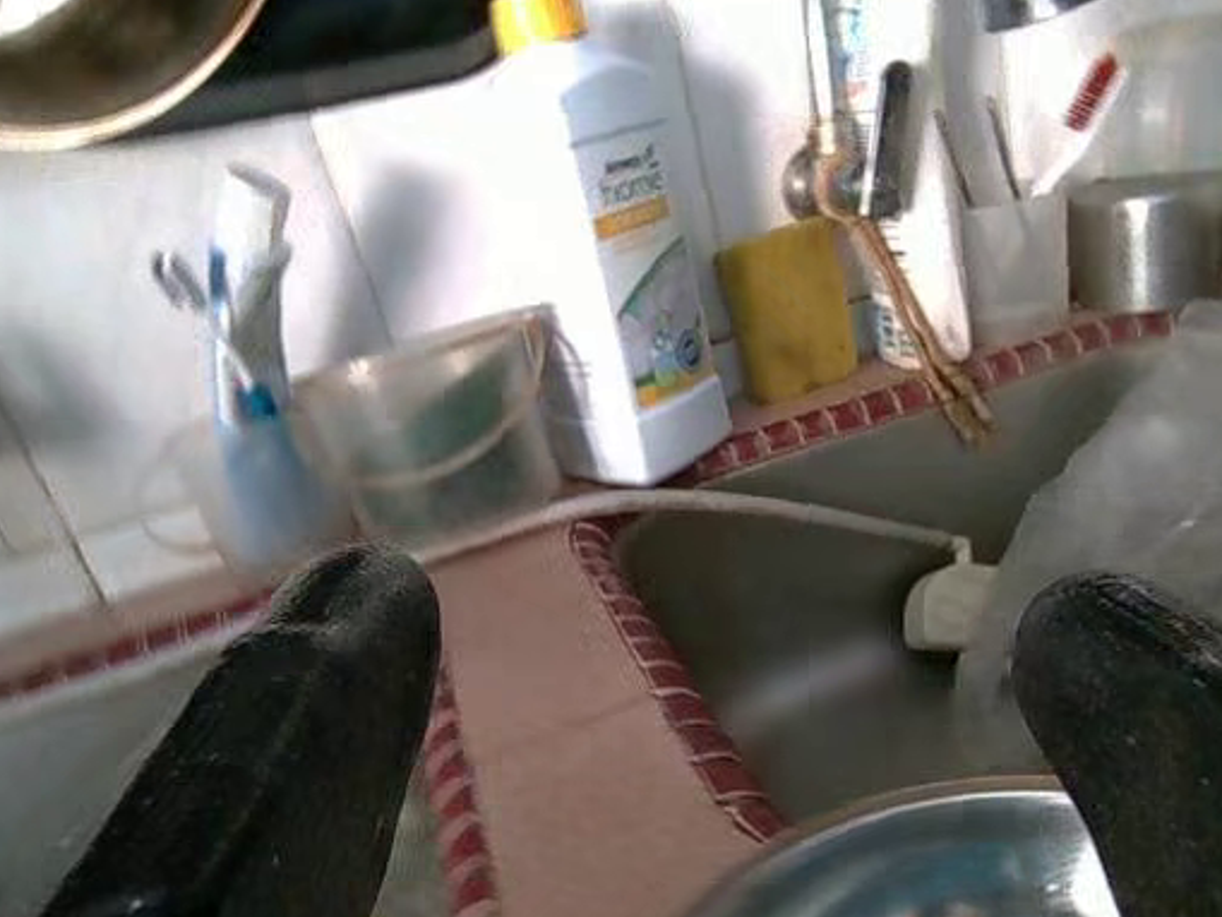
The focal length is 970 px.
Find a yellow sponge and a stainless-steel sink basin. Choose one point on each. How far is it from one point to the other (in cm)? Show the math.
Yellow sponge: pixel (781, 277), depth ≈ 54.3 cm
Stainless-steel sink basin: pixel (781, 613), depth ≈ 53.5 cm
Offset in the image plane ≈ 18.7 cm
Depth offset = 54.3 − 53.5 = 0.8 cm
Distance = √(offset in the image plane² + depth offset²) = √(18.7² + 0.8²) = 18.7 cm
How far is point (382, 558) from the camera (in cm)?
9.6
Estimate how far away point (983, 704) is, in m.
0.486
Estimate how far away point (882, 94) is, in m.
0.470
